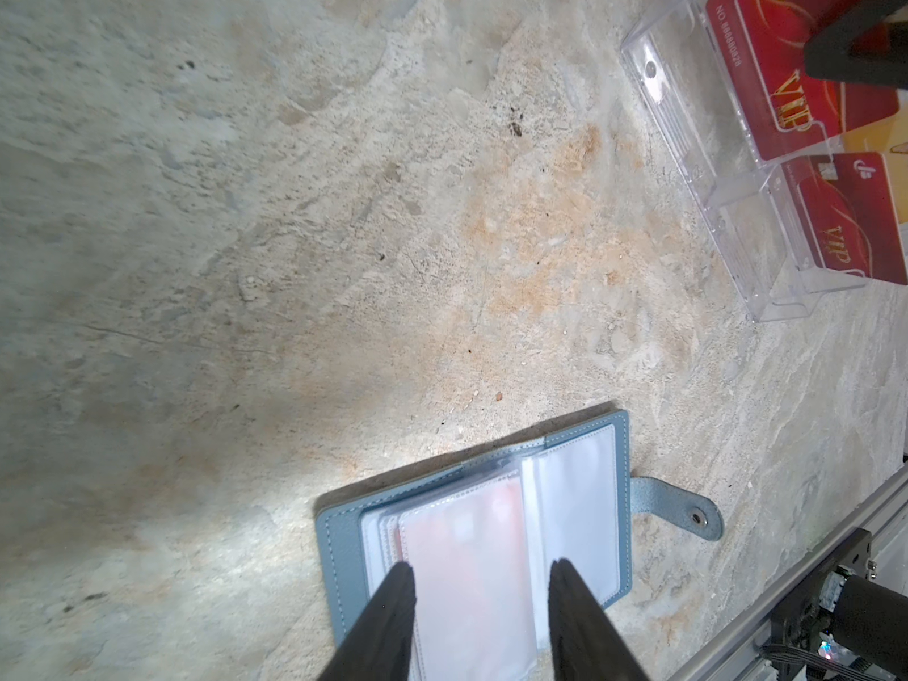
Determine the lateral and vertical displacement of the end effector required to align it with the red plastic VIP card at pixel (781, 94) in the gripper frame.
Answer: 15.5 cm to the right, 11.5 cm up
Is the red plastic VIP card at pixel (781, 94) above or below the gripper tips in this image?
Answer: above
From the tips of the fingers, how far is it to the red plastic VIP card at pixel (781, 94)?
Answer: 25.4 cm
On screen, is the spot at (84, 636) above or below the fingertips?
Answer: below
